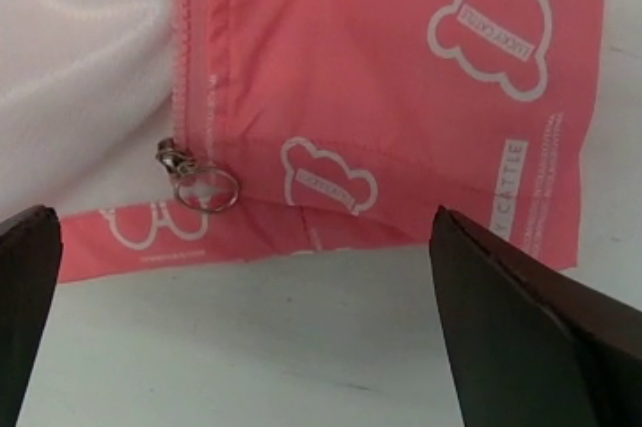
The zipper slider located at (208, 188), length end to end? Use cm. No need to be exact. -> 3
